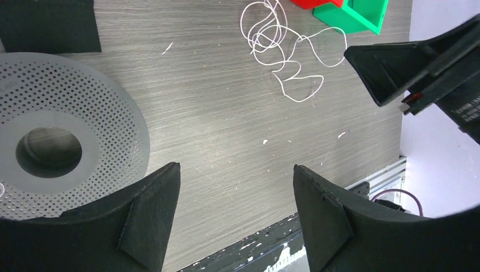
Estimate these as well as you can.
[INFO] left or right the grey spool located at (59, 94): Left.
[INFO] fingertip plane to the grey spool located at (59, 94): 10.9 centimetres.
